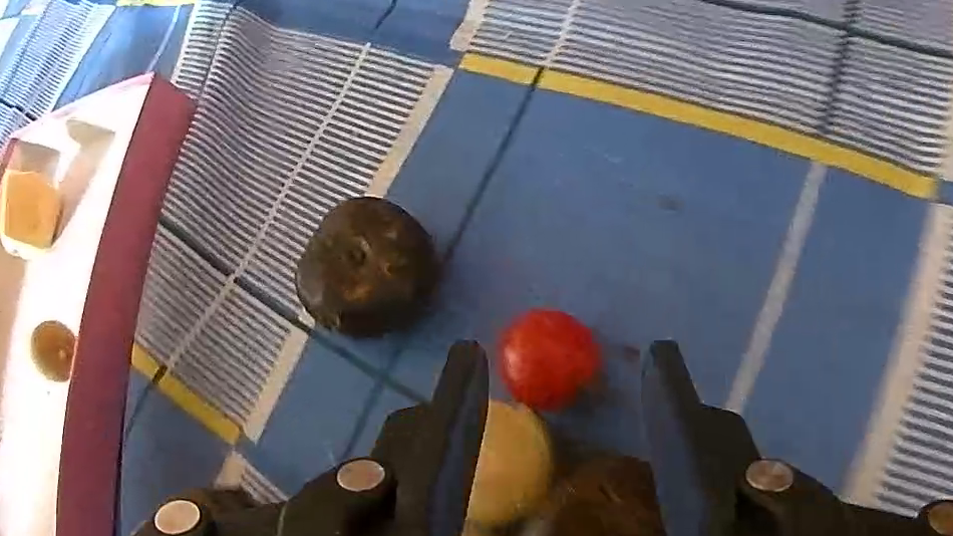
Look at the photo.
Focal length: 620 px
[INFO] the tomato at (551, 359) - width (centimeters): 2.5
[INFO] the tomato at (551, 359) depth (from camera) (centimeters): 14.6
